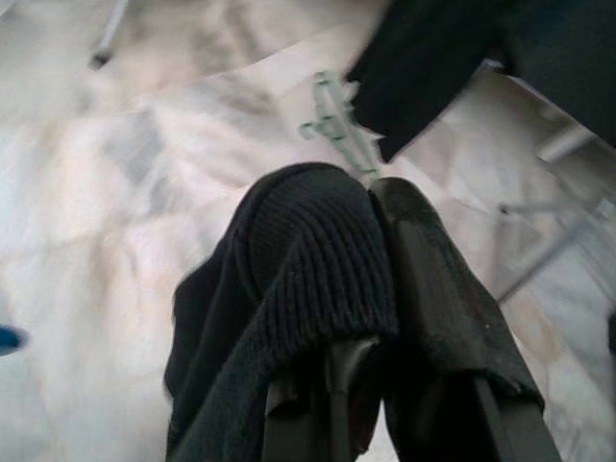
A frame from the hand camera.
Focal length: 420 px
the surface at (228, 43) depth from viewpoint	110.4 centimetres
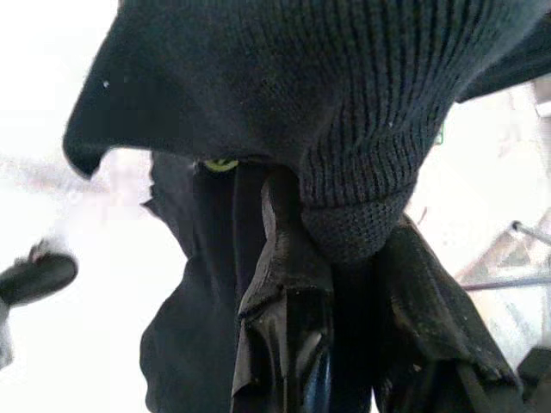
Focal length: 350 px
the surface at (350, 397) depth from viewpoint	6.5 centimetres
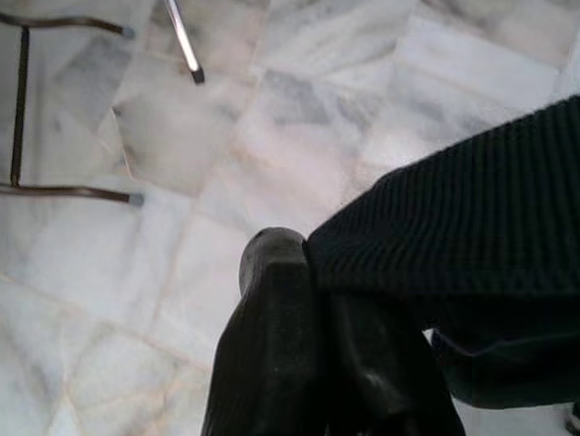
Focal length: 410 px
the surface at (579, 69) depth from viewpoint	78.2 centimetres
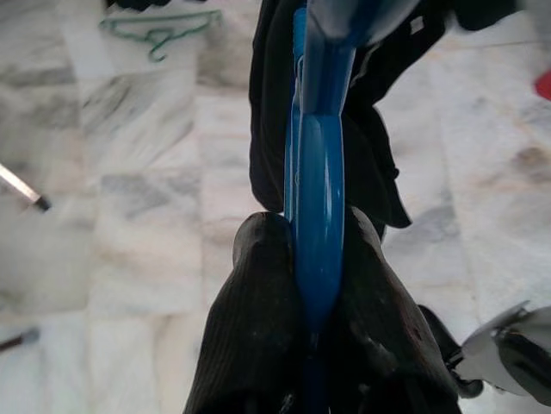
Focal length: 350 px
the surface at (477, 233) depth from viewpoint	80.2 centimetres
